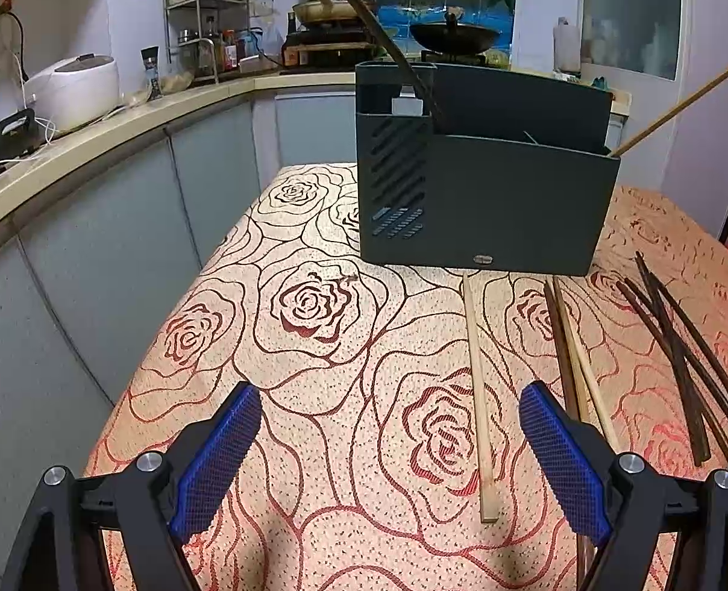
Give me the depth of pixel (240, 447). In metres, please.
Somewhere near 0.099 m.

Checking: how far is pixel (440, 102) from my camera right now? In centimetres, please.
Roughly 25.9 cm.

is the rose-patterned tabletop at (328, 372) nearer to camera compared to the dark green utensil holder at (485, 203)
yep

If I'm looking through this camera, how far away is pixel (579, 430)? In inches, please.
3.2 in, roughly.

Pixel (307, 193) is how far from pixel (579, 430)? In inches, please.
Around 16.7 in.

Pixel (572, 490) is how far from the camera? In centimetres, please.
It's roughly 7.0 cm from the lens.

